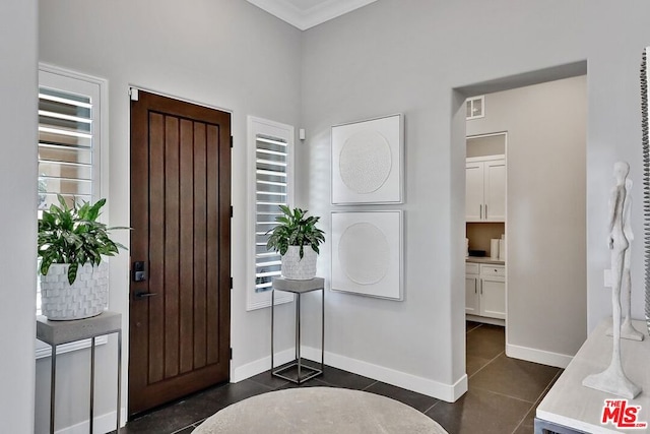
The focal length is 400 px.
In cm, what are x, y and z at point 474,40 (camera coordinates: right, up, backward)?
(122, 144, -328)

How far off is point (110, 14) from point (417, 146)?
2595 mm

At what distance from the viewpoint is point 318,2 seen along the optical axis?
4090 millimetres

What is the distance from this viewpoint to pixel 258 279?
155 inches

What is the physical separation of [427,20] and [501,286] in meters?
3.67

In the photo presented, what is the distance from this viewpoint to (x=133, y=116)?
303 cm

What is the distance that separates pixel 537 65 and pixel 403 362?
2.66 metres

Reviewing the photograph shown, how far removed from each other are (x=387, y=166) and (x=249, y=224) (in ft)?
4.60

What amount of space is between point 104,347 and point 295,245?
172cm

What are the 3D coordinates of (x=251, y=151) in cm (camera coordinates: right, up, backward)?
(-70, 62, -384)

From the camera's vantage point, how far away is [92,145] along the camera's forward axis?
277 cm

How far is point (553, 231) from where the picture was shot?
4121 mm

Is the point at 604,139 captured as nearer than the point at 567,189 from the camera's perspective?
Yes

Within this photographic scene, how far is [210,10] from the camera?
3.54m

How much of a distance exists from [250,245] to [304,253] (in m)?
0.53

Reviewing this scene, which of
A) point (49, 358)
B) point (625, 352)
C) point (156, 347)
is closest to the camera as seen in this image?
point (625, 352)

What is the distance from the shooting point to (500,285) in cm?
556

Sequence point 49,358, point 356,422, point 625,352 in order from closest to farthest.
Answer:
point 356,422 < point 625,352 < point 49,358

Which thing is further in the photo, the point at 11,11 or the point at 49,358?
the point at 49,358

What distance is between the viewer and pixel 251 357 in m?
3.88

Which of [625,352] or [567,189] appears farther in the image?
[567,189]

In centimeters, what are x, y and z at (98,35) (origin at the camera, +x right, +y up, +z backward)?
(-159, 127, -283)

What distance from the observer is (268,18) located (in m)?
4.07
